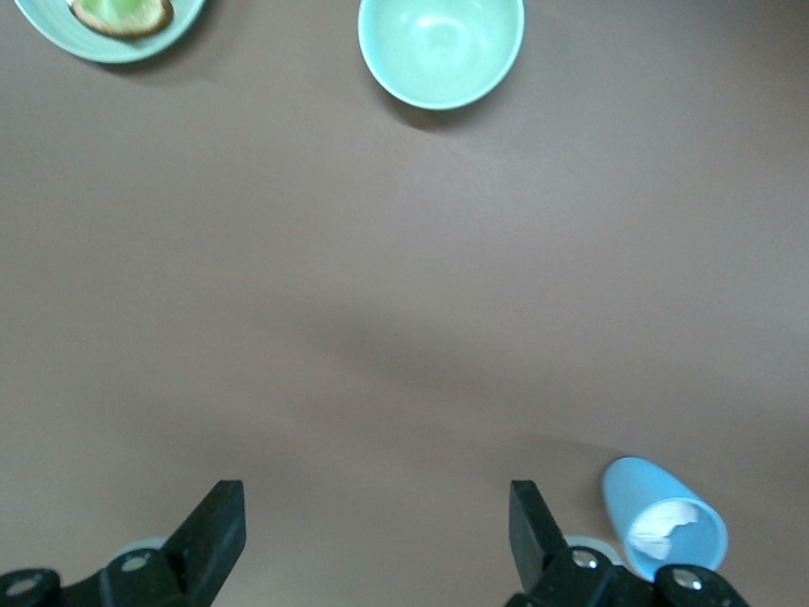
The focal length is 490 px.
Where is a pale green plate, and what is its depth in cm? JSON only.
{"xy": [85, 43], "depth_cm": 45.4}
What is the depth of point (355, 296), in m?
0.486
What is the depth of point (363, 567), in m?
0.530
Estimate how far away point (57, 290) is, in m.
0.508
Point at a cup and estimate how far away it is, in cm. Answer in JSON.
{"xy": [664, 525], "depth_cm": 45.2}
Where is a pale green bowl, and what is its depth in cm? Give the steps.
Location: (436, 53)
Edge pixels: (363, 55), (516, 55)
Span in the image = 516 - 363 = 153 px
Physical span ≈ 12.6 cm
Distance from the camera = focal length · physical span / span in the image = 490 · 12.6 / 153 = 40.4 cm
